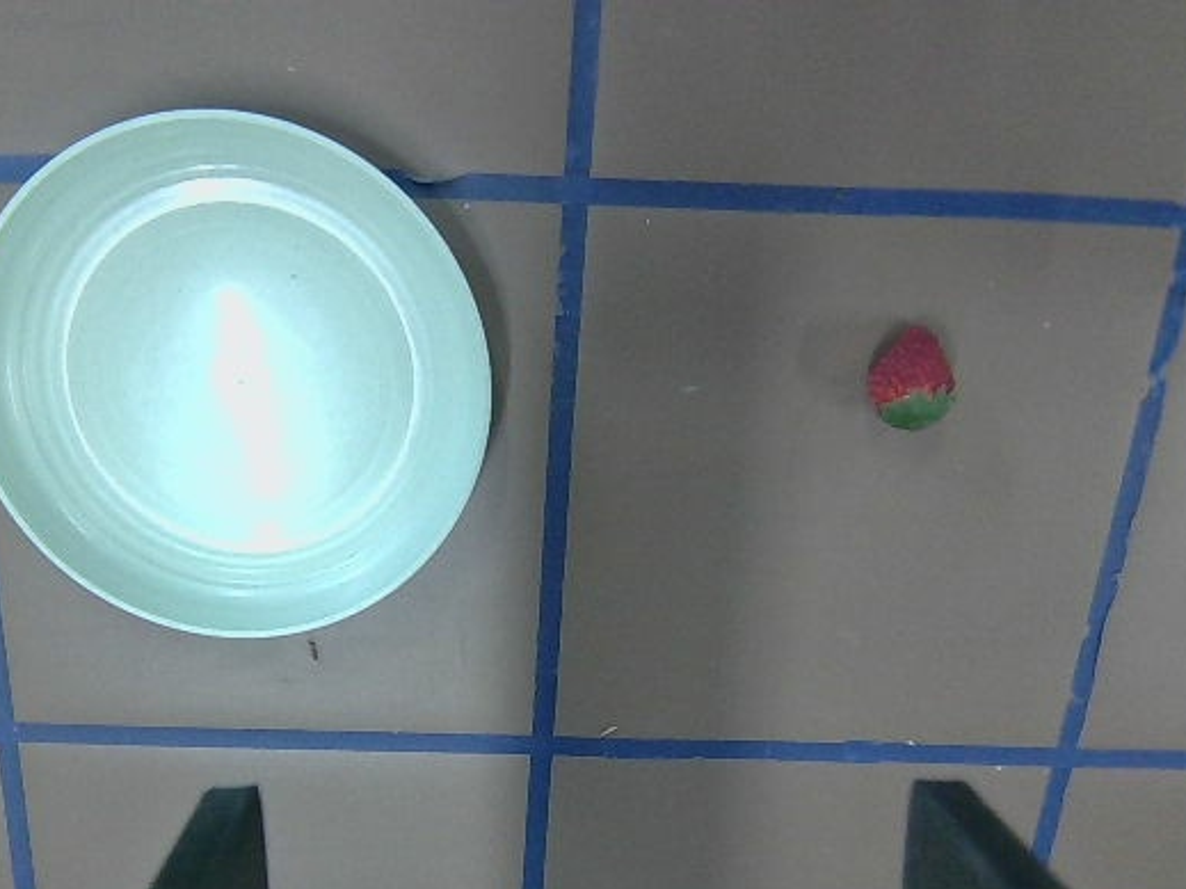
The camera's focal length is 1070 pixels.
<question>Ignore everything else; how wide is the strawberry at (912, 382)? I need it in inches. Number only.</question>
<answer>1.2</answer>
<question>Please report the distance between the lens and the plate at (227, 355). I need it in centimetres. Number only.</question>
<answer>41.2</answer>
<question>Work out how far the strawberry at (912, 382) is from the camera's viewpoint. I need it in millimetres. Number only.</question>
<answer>399</answer>
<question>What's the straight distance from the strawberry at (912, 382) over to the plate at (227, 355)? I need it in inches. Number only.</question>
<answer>10.2</answer>
